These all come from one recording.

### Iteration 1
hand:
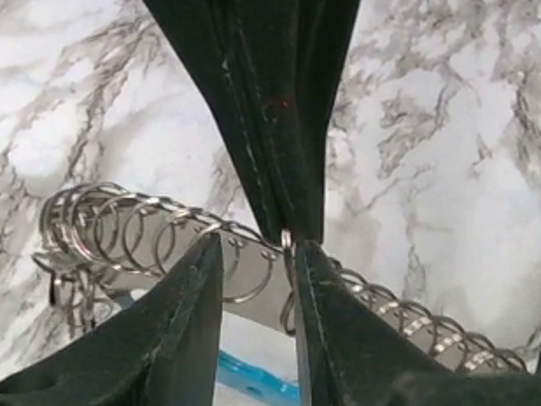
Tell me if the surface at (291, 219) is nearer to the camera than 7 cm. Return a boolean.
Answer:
False
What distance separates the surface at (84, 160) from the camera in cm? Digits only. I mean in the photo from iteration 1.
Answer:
45.4

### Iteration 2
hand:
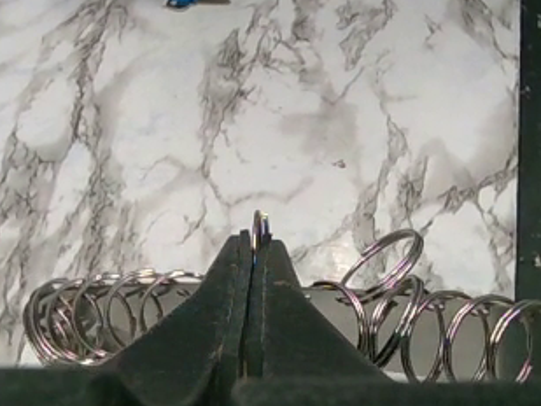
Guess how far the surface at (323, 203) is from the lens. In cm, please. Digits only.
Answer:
42.3

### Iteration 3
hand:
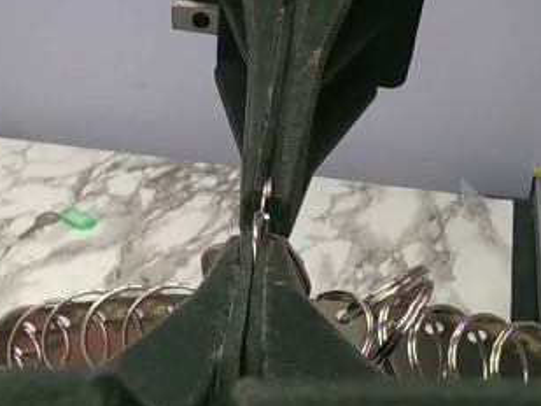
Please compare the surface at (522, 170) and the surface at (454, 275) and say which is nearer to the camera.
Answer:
surface at (454, 275)
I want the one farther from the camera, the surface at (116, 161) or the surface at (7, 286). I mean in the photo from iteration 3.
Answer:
surface at (116, 161)
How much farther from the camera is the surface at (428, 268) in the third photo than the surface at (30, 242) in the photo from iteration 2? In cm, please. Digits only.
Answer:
19.4
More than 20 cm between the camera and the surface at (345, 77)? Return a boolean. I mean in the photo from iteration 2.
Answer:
True
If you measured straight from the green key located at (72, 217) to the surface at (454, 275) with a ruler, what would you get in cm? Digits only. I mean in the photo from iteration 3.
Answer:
39.9
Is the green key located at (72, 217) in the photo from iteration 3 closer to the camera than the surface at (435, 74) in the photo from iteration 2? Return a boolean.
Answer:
False
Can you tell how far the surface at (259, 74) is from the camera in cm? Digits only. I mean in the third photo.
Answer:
16.1
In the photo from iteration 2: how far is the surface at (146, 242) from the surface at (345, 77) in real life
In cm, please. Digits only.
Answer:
17.6
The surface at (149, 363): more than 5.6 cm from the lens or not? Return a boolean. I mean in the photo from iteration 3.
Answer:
True
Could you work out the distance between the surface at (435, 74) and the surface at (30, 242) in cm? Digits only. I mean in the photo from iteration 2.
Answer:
29.1
